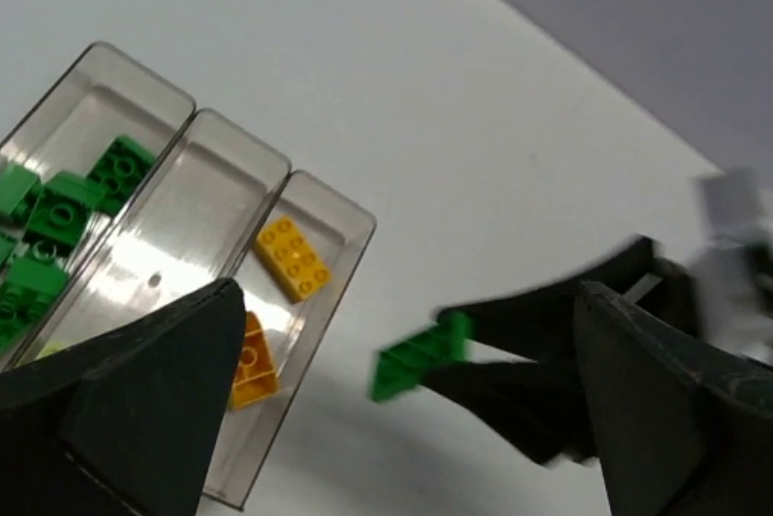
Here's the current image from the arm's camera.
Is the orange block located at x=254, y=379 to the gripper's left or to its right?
left

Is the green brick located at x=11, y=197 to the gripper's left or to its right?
left

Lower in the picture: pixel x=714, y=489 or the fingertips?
pixel x=714, y=489

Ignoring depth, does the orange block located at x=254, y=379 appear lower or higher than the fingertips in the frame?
lower

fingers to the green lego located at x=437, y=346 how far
17.7 cm

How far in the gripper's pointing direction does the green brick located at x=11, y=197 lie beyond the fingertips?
16.7 cm

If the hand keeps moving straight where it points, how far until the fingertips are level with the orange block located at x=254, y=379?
10.1 cm

